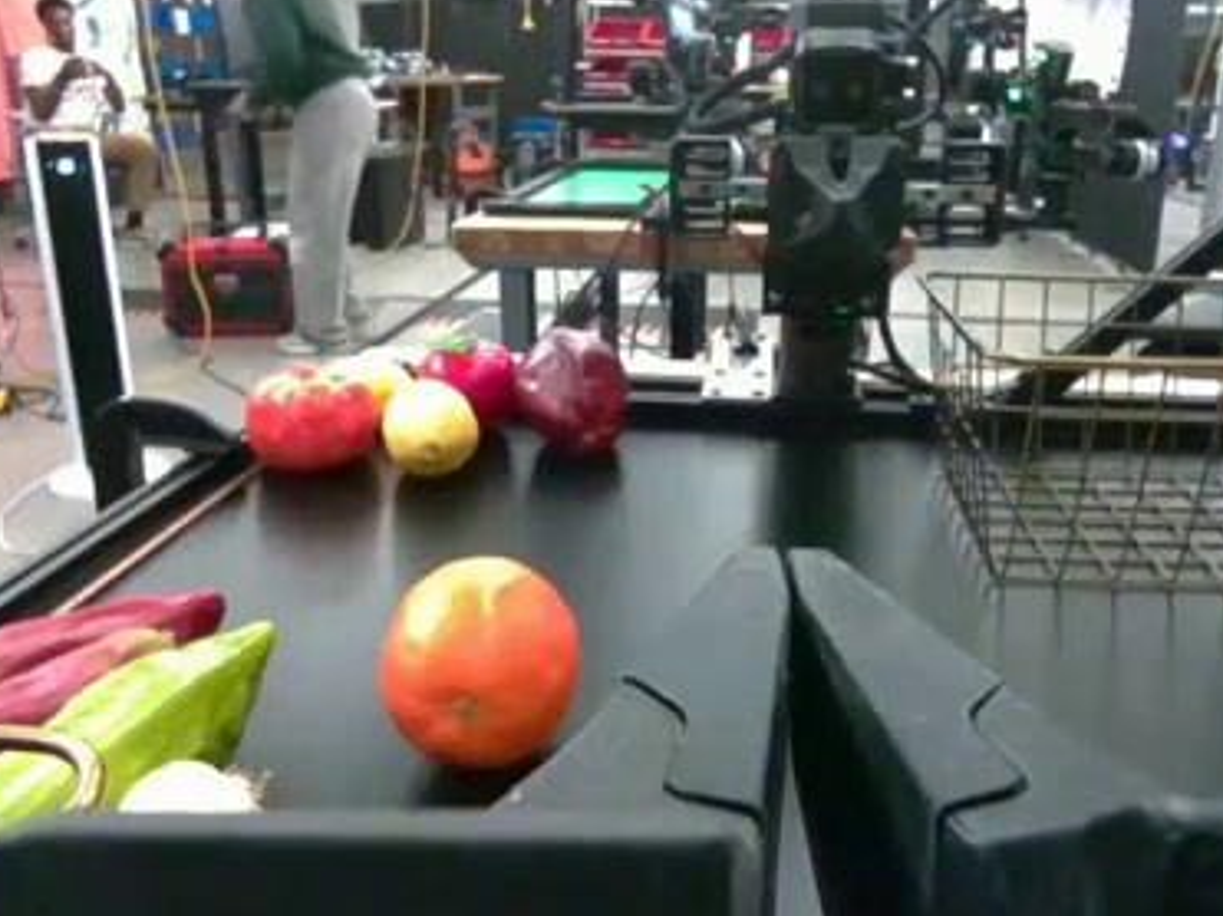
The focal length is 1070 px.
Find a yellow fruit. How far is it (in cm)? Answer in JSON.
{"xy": [430, 423], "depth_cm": 65.0}
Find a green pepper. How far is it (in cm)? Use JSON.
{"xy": [156, 716], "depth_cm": 34.6}
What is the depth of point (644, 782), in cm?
6.1
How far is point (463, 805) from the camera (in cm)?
36.9
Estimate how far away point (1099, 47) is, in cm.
442.5
